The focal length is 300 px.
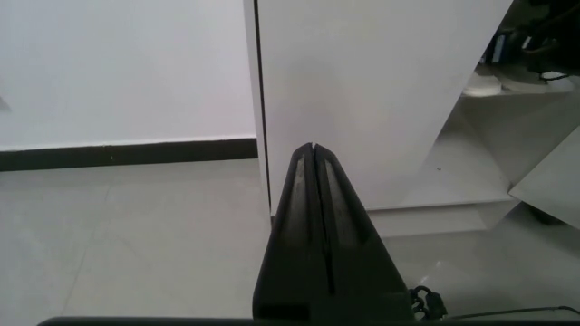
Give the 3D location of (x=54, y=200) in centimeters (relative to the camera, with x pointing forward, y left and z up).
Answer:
(66.0, 52.0, -7.9)

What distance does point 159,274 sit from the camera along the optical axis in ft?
1.868

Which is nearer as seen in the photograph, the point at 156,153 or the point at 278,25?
the point at 278,25

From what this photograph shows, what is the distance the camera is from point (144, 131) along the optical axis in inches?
25.76

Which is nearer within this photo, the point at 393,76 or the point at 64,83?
the point at 393,76

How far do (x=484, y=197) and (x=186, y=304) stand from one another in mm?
571

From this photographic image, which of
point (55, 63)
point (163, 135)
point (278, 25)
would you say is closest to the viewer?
point (278, 25)

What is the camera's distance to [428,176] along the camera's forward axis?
55.0 centimetres

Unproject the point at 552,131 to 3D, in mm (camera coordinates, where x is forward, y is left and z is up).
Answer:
(441, -402, 51)

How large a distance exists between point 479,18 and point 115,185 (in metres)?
0.731

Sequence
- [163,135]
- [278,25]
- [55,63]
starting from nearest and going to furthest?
[278,25] < [55,63] < [163,135]

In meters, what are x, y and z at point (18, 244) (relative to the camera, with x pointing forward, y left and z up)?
(0.601, 0.547, -0.163)

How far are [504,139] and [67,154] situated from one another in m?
0.914

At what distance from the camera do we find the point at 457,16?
0.881 ft

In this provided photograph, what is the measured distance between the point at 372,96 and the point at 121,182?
0.609 metres

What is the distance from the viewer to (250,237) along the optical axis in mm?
618

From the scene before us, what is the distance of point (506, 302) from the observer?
55.8 centimetres

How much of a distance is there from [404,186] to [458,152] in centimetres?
19.7

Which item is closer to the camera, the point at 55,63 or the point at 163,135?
the point at 55,63

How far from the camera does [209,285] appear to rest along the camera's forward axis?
559mm

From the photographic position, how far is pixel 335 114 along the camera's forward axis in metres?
0.345

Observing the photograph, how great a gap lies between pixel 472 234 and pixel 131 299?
2.314 ft

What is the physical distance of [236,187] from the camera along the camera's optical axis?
2.239ft
